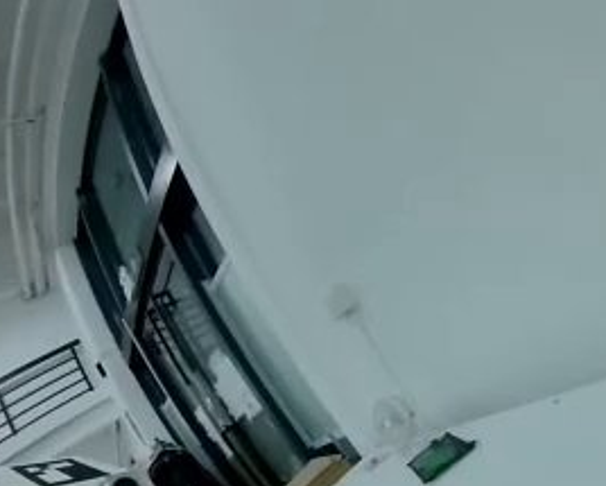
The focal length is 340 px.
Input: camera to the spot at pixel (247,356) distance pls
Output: 2.216 m
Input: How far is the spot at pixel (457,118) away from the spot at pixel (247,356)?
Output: 1.900 m
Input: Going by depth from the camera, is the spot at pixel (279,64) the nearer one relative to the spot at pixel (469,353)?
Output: No
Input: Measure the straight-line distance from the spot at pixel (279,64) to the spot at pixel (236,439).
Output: 2.539 m
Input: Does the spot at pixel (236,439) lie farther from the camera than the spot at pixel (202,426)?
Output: No
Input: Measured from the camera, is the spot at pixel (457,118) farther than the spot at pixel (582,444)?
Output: Yes
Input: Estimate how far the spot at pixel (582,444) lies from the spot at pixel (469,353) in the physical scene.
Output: 0.465 m
